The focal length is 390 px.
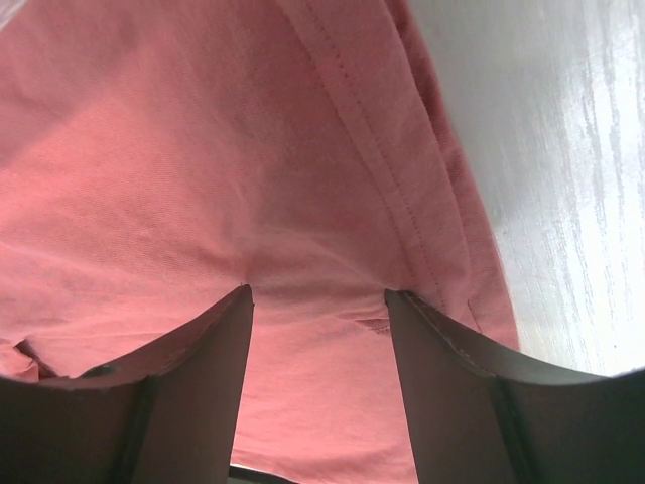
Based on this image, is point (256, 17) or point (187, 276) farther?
point (187, 276)

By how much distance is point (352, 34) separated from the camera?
0.094 metres

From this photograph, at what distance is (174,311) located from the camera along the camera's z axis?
19.3cm

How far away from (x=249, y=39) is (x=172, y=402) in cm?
8.6

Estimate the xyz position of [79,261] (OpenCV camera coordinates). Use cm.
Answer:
(-11.3, 0.7, 18.1)

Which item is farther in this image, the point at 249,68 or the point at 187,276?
the point at 187,276

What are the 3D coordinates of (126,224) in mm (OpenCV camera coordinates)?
(-79, -9, 158)

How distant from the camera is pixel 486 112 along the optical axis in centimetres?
10.2

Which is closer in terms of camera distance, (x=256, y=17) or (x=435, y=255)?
(x=256, y=17)

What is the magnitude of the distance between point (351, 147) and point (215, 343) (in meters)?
0.065

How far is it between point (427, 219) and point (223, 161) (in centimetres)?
6.8

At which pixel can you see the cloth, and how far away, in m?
(317, 292), 0.157 m

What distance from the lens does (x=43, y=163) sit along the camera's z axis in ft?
0.497

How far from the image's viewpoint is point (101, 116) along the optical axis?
0.425ft

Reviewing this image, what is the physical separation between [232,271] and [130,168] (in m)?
0.054

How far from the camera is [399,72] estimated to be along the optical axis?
0.322 feet

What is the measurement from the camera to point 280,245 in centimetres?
14.4

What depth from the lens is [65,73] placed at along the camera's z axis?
121 mm
